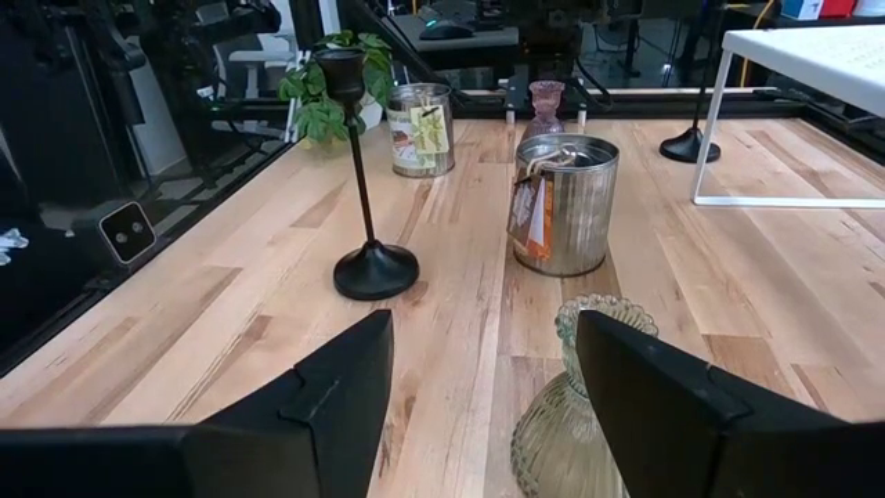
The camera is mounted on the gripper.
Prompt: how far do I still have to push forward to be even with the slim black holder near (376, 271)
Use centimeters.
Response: Around 22.1 cm to go.

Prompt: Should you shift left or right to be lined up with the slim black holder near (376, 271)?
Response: I'd say left.

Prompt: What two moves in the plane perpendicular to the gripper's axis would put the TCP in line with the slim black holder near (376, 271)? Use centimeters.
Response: The gripper should go 6.8 cm left and 8.0 cm down.

